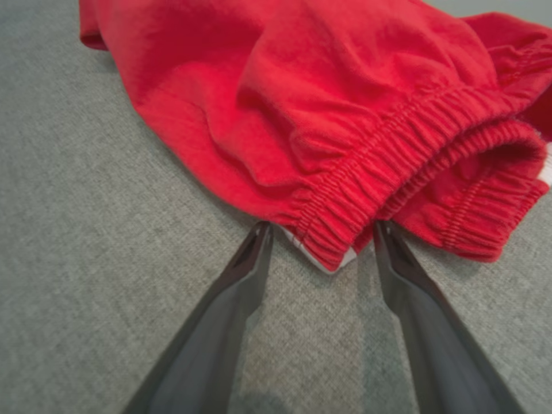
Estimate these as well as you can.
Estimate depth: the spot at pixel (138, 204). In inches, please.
5.1 inches

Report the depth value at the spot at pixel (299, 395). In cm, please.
8.9 centimeters

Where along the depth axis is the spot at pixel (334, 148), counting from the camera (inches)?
3.7 inches

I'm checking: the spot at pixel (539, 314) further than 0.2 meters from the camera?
No

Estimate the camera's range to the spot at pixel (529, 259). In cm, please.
10.6 centimeters

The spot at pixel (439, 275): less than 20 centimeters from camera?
Yes

